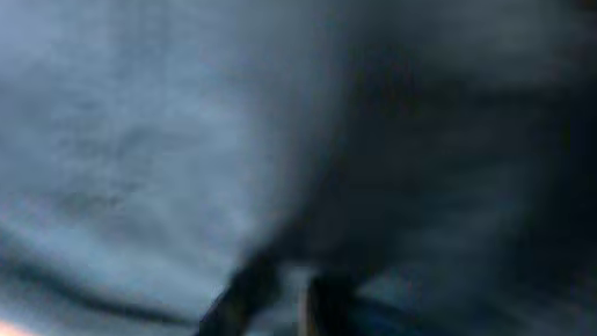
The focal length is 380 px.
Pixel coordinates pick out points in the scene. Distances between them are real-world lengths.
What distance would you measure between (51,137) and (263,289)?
71 mm

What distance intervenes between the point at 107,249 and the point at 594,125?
12.4 centimetres

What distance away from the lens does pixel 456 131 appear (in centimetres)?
8.5

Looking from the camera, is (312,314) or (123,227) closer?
(312,314)

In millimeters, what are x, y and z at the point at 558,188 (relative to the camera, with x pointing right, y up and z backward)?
(57, -5, -87)

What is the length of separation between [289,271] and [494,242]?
0.168 ft

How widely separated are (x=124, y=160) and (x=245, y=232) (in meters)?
0.04

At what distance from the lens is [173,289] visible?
0.11 meters

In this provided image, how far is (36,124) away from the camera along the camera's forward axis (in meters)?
0.10

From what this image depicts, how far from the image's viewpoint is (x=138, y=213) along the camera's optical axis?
102mm

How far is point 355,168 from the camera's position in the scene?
0.298ft

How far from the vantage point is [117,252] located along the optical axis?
0.349 ft

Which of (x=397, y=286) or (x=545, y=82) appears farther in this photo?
(x=397, y=286)

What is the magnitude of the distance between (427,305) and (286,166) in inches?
2.10

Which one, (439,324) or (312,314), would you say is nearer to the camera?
(312,314)

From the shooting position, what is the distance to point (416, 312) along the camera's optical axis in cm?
10.3

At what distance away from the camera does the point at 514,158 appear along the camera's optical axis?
8.6cm

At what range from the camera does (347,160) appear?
3.55 inches

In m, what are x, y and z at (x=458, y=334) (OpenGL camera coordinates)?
(0.043, -0.045, -0.104)

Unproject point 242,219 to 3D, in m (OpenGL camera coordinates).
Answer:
(-0.015, -0.014, -0.098)
